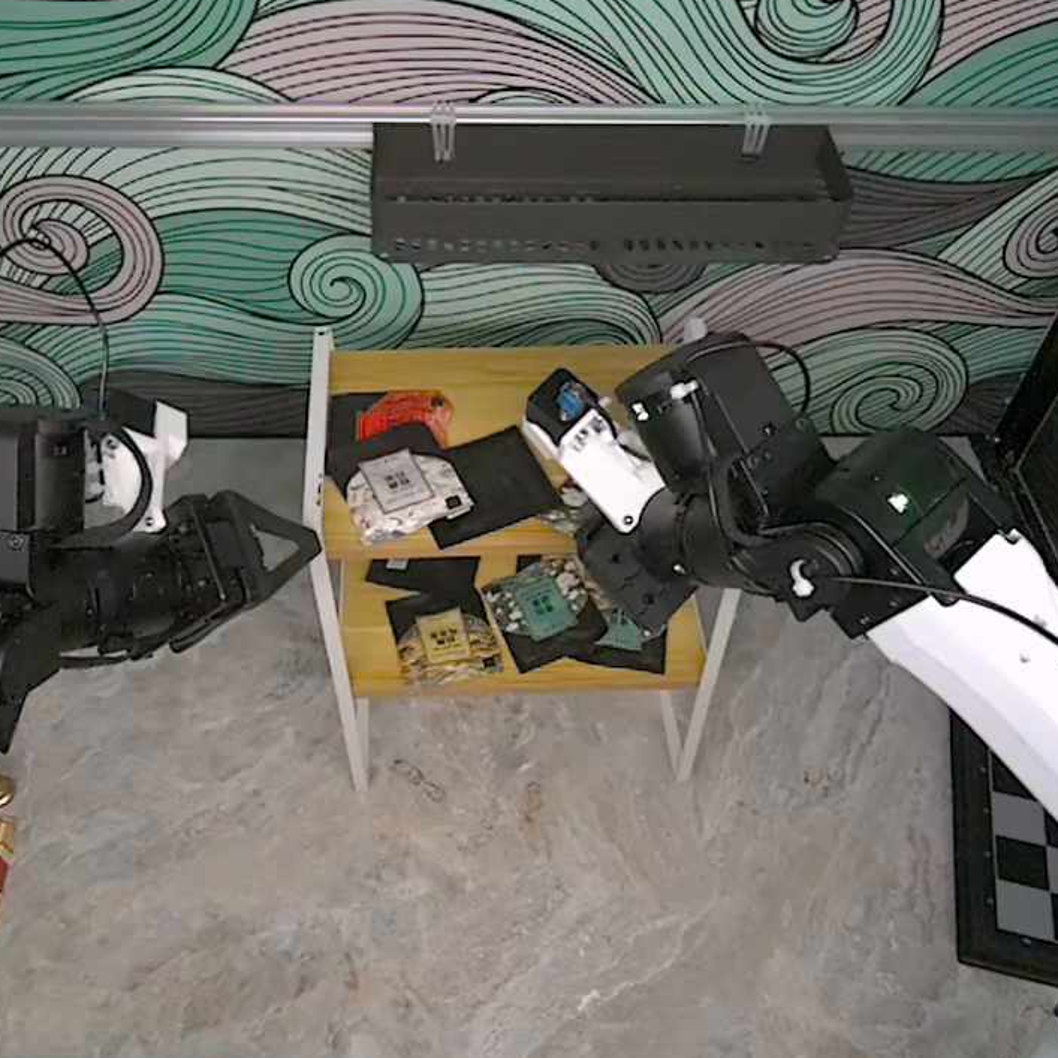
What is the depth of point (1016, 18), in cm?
91.9
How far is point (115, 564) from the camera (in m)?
0.57
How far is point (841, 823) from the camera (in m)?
0.94
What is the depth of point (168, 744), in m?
0.99
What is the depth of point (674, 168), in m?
0.97
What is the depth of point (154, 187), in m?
1.04
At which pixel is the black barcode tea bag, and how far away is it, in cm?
(437, 591), 90.1 cm
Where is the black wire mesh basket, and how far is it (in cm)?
(458, 192), 97.1 cm
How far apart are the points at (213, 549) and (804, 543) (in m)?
0.30
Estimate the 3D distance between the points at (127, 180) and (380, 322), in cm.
28.9
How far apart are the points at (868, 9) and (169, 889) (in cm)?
94.2
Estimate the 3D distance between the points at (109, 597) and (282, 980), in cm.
44.2
